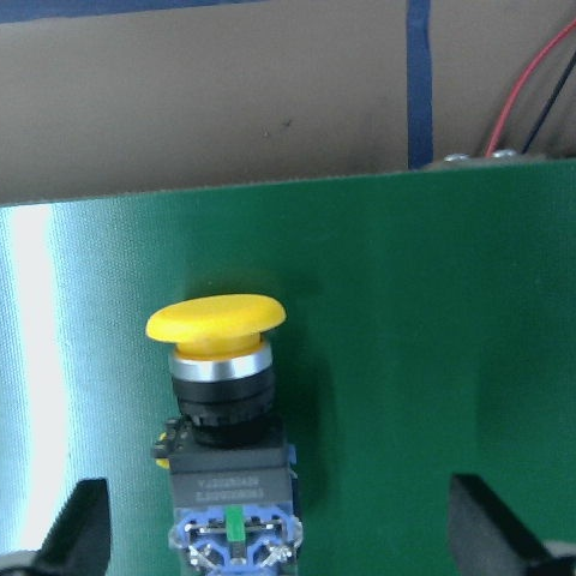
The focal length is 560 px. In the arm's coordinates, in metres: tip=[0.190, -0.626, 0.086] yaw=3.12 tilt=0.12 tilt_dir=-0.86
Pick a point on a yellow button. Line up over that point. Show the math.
Yellow button: at (214, 327)
Going straight down, the gripper lands at: (275, 488)
Gap right in the picture ~ -0.016 m
Gap up in the picture ~ 0.048 m
Picture right, in the arm's axes = (cos(yaw), sin(yaw)) = (cos(3.12), sin(3.12)) = (-1.000, 0.022)
Picture up, in the arm's axes = (-sin(yaw), cos(yaw)) = (-0.022, -1.000)
Move = gap right * picture right + gap up * picture up = -0.016 * (-1.000, 0.022) + 0.048 * (-0.022, -1.000) = (0.015, -0.048) m
New position = tip + move = (0.190, -0.626) + (0.015, -0.048) = (0.205, -0.674) m
Distance to move = sqrt(0.015**2 + (-0.048)**2) = 0.050 m
Lined up already (within 0.02 m)? 0.050 >= 0.02, so no
